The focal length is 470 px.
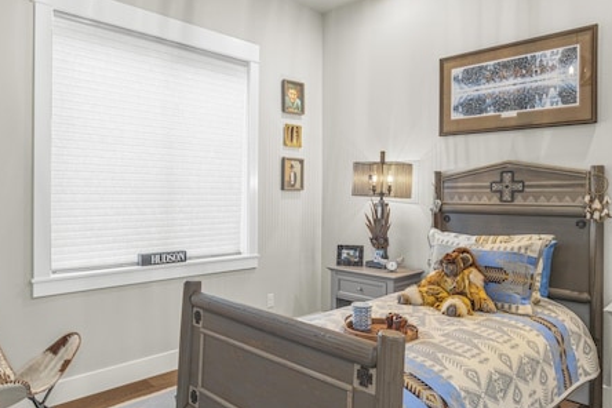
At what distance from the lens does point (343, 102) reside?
4.26 metres

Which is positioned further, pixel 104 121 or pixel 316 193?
pixel 316 193

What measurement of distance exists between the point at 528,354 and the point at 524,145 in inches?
61.0

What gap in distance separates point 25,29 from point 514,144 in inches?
122

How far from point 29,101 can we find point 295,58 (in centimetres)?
223

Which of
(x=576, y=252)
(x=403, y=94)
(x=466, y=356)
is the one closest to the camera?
(x=466, y=356)

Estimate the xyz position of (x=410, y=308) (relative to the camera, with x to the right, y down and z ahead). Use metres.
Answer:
(0.59, 0.59, 2.65)

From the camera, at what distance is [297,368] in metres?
1.58

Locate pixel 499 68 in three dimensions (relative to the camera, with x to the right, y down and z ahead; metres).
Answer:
(1.32, -0.93, 3.21)

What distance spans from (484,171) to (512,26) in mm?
987

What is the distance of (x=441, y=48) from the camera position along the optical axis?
3563 millimetres

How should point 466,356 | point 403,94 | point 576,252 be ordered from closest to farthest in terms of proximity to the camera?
point 466,356 → point 576,252 → point 403,94

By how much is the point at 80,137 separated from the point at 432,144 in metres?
2.48

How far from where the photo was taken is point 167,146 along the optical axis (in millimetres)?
3407

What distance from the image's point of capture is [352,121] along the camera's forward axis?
4196mm

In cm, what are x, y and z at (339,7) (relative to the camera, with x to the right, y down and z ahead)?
(31, -179, 431)

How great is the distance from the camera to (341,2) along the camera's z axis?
420 centimetres

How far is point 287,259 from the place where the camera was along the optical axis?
4174 mm

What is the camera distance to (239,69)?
12.6 feet

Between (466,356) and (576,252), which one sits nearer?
(466,356)

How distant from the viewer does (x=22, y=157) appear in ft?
8.85

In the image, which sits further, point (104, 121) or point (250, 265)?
point (250, 265)

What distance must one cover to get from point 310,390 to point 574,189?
7.25ft
